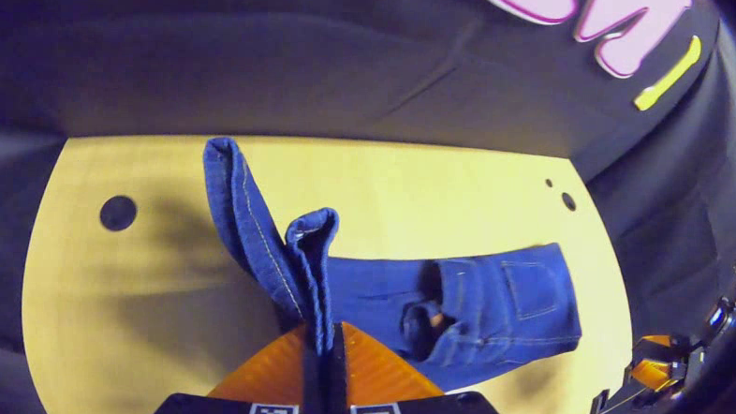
- Quick one: depth of point [517, 296], in cm?
- approximately 38.9 cm
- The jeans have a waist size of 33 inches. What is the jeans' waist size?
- The jeans' waist size is 33 inches.
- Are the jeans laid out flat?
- No, they are bunched up and partly lifted by the gripper.
- How far away from the viewer does the wooden table near [140, 316] sit, in cm?
- approximately 23.7 cm
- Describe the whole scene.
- A gripper with orange fingers is holding part of a pair of blue jeans over a light wooden table. Dark fabric surrounds the table, with pink and yellow shapes like letters at the upper right. Part of another device with orange fingers is visible at the lower right.
- Judge whether the jeans near [478, 302] lies more than 14 cm away from the camera. True or false?
- true
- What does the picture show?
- The picture shows an orange-fingered gripper holding blue jeans above a light wooden table with dark fabric around it.
